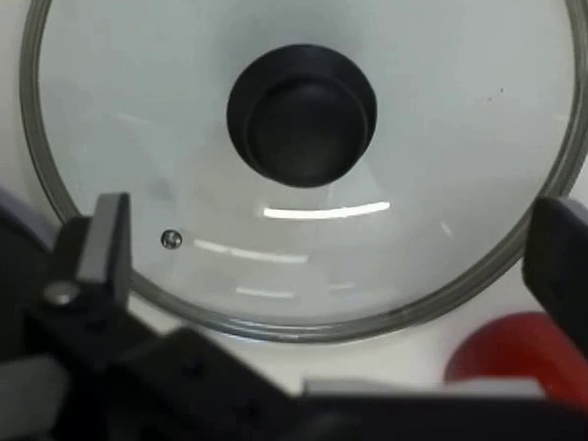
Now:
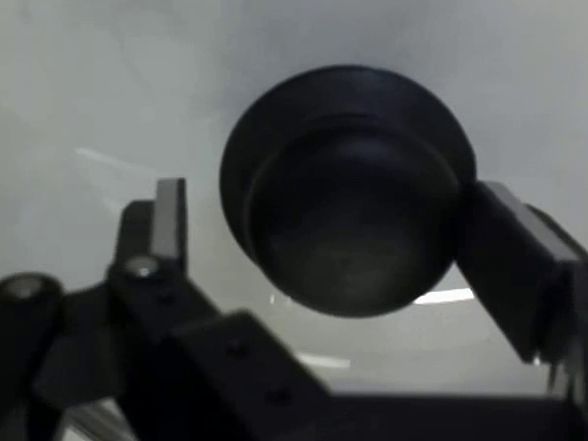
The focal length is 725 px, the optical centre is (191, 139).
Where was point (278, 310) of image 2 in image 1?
[259, 207]
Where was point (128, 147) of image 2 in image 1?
[162, 102]
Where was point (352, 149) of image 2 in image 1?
[303, 92]
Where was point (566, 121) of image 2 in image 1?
[432, 78]
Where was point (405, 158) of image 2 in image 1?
[333, 97]
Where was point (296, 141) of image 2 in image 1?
[272, 89]
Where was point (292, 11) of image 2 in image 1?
[266, 13]
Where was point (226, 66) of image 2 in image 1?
[225, 48]
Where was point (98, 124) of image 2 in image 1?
[143, 87]
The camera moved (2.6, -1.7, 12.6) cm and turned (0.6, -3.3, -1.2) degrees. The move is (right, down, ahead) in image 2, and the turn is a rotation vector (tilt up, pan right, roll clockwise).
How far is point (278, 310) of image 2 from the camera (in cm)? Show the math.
Match in image 1: (259, 207)
Lens distortion: small
With the camera's turn undone = (259, 207) rotated by (-0.6, 3.3, 1.2) degrees = (300, 217)
Disparity in y = 217 - 310 = -93 px
Pixels from centre = 217 - 139 = 78 px
Depth = (focal length · move down - pixels from centre · move ahead) / disparity = (725 · (-1.7) - 78 · 12.6) / (-93) = (-1232.5 - 982.8) / (-93) = -2215.3 / (-93) = 23.8 cm
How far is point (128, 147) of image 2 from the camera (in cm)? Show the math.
Match in image 1: (162, 102)
Lens distortion: small
With the camera's turn undone = (162, 102) rotated by (-0.6, 3.3, 1.2) degrees = (204, 109)
Disparity in x = 204 - 128 = 76 px
Pixels from centre = 204 - 191 = 13 px
Depth = (focal length · move right - pixels from centre · move ahead) / disparity = (725 · 2.6 - 13 · 12.6) / 76 = (1885 - 163.8) / 76 = 1721.2 / 76 = 22.6 cm
